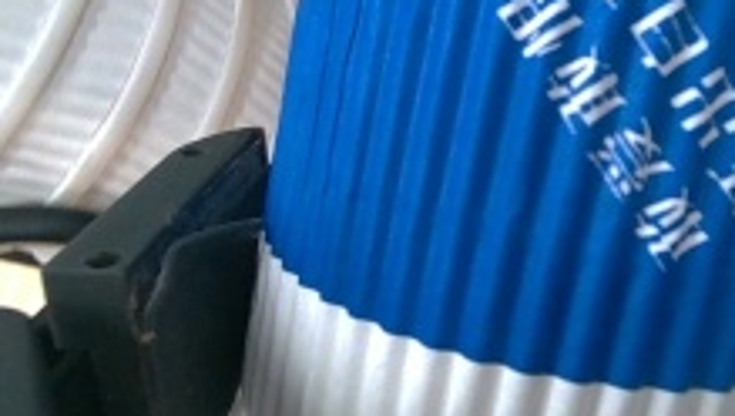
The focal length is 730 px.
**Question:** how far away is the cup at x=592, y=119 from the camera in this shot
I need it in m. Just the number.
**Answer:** 0.045

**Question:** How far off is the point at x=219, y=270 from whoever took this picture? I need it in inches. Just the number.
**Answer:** 2.8

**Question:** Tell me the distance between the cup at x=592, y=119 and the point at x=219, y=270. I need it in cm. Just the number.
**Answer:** 4.0

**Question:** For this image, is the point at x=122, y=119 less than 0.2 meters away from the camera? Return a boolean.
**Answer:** true

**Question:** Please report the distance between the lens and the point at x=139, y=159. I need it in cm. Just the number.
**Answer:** 13.2

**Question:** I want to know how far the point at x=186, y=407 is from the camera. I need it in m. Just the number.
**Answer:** 0.066

